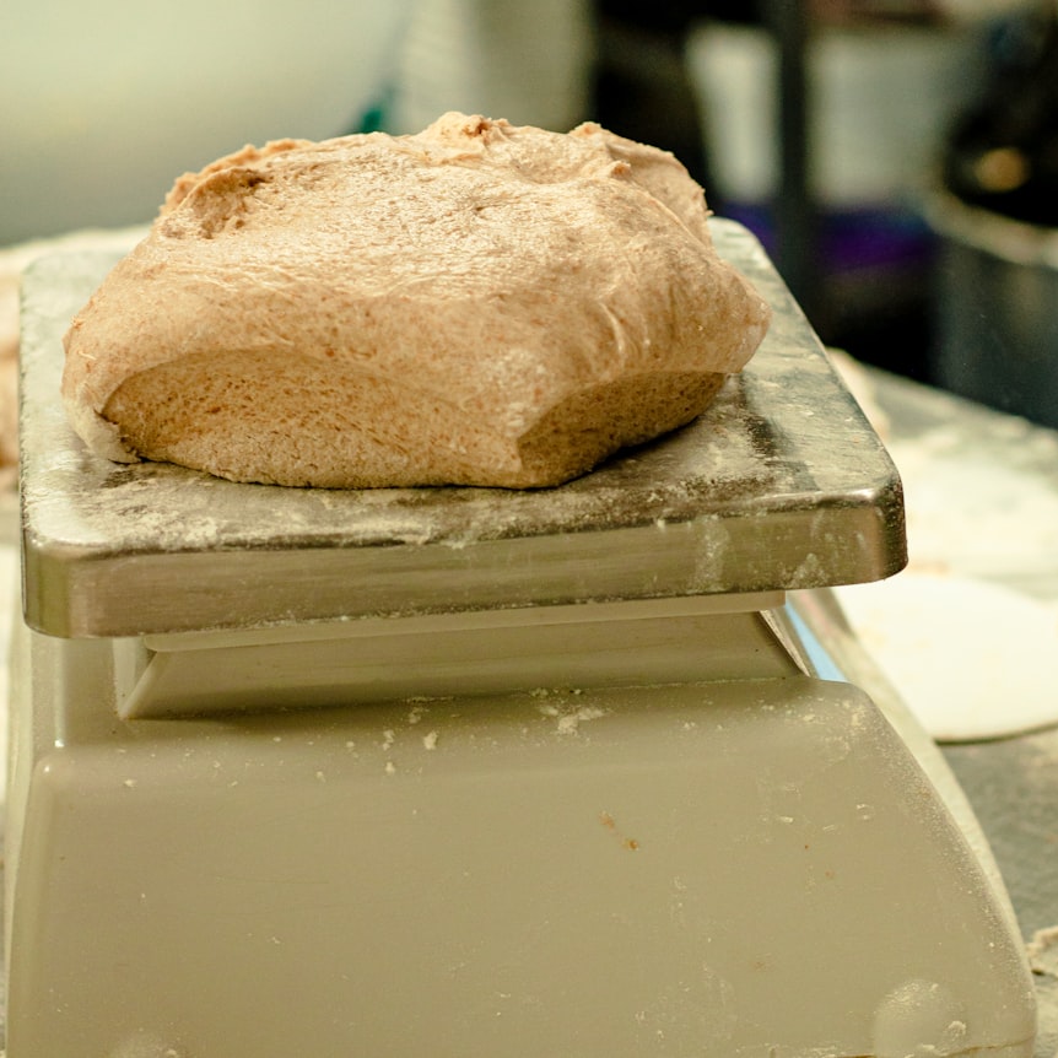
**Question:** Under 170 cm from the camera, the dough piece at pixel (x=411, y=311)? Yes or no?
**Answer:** yes

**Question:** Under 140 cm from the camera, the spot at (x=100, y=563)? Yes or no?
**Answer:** yes

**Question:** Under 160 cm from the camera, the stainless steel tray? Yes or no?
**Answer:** yes

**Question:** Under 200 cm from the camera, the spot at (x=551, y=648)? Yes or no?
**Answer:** yes

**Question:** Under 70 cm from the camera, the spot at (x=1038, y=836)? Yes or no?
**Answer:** no

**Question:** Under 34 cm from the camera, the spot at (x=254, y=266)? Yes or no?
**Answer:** no

